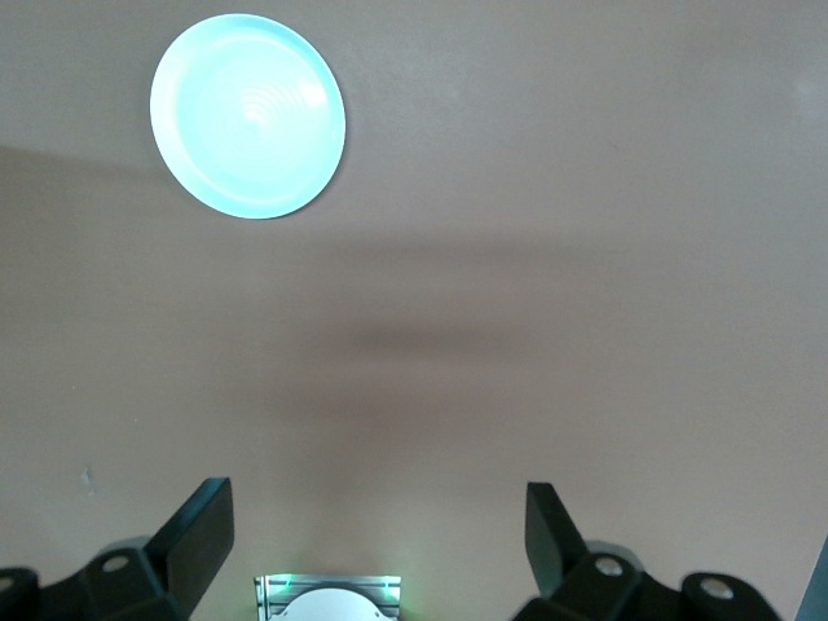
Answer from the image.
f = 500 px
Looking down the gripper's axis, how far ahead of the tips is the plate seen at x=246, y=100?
About 0.354 m, forward only.
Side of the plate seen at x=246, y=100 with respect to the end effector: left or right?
For the plate seen at x=246, y=100, it's left.
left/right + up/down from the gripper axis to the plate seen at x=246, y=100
It's 0.153 m to the left and 0.229 m up in the gripper's frame.
